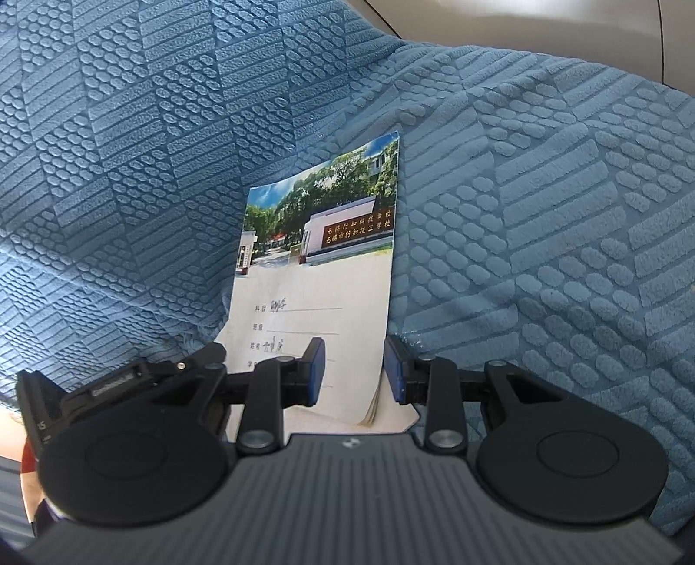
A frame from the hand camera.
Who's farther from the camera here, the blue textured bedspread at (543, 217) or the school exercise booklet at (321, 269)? That's the school exercise booklet.
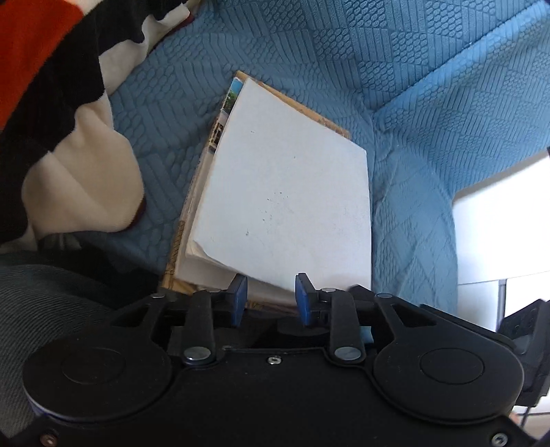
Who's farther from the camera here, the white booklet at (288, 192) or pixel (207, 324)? That's the white booklet at (288, 192).
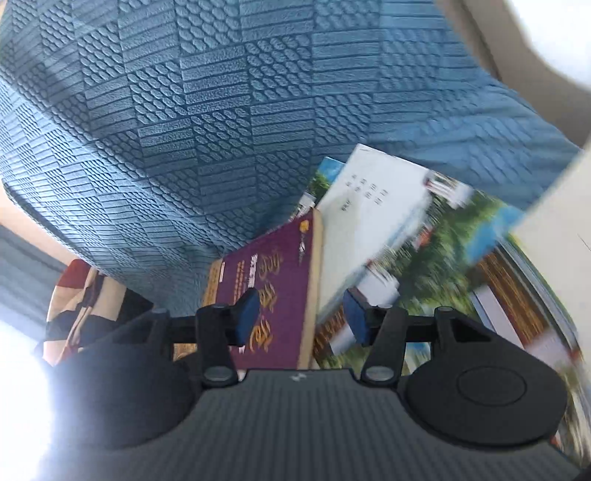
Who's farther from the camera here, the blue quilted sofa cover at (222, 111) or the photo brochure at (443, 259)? That's the blue quilted sofa cover.
